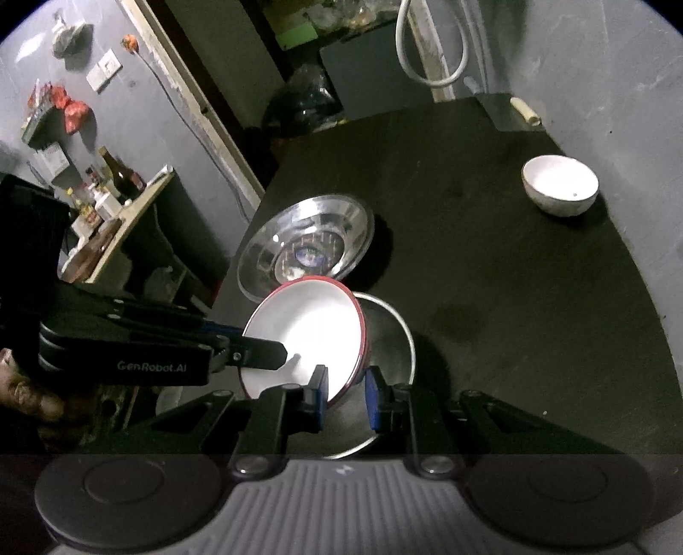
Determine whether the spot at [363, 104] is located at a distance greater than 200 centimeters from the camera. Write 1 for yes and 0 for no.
0
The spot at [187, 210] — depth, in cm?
113.8
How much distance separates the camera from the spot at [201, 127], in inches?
33.6
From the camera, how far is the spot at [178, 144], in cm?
90.1
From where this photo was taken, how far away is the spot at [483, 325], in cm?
23.8
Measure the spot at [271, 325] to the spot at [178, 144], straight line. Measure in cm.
104.2
